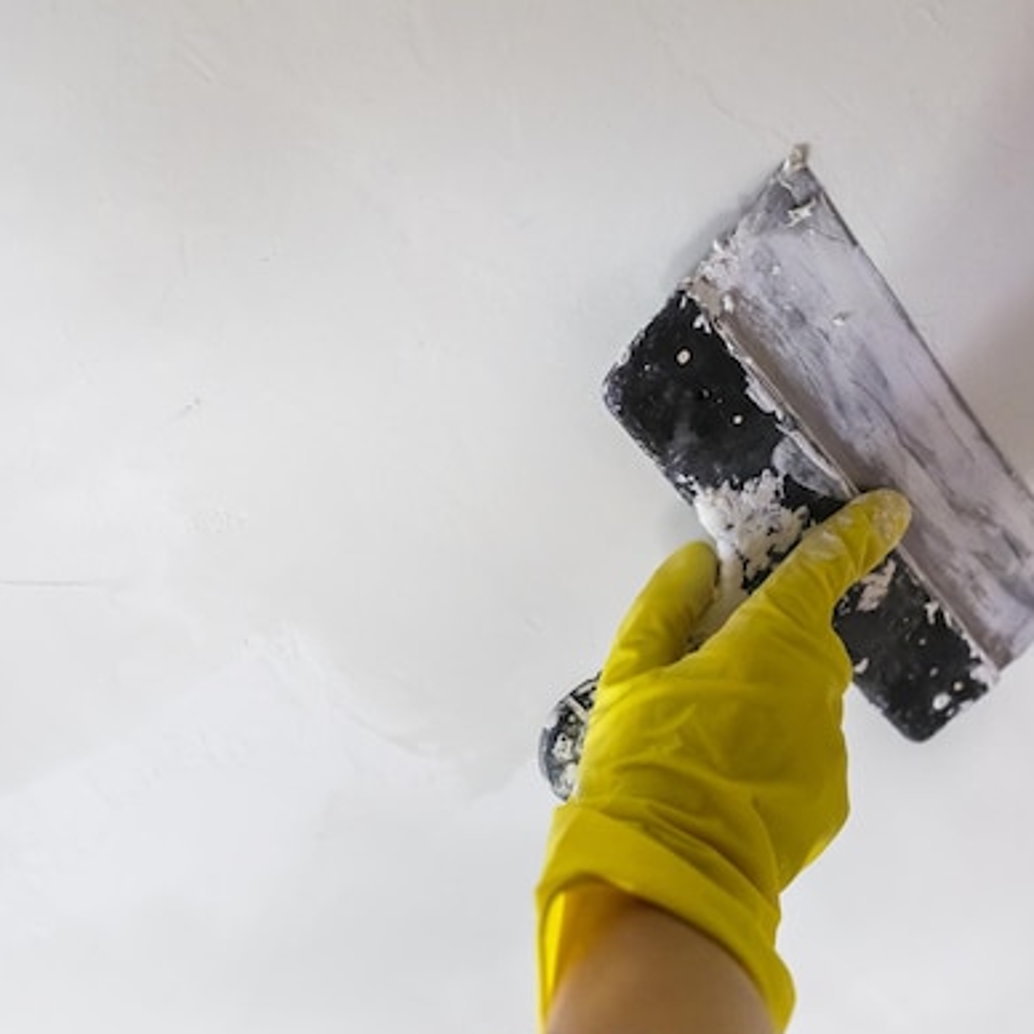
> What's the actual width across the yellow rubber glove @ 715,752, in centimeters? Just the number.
10.8
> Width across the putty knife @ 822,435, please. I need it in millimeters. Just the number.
235
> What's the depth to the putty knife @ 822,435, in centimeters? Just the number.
65.6
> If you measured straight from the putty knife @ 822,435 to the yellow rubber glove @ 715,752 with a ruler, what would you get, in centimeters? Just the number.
15.3
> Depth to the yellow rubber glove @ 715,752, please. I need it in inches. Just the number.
23.3
